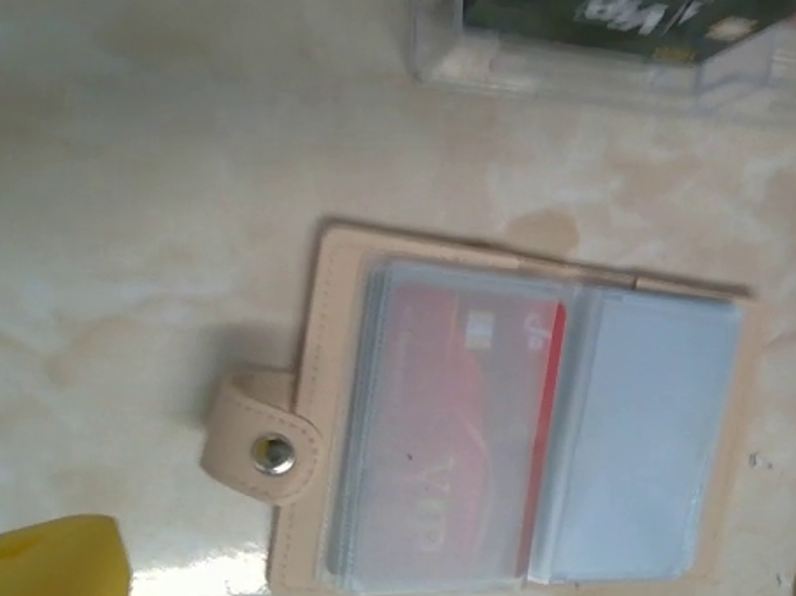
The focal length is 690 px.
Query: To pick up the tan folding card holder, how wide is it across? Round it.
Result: 4 in
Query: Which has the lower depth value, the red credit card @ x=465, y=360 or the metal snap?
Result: the metal snap
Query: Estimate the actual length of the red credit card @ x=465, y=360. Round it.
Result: 3 in
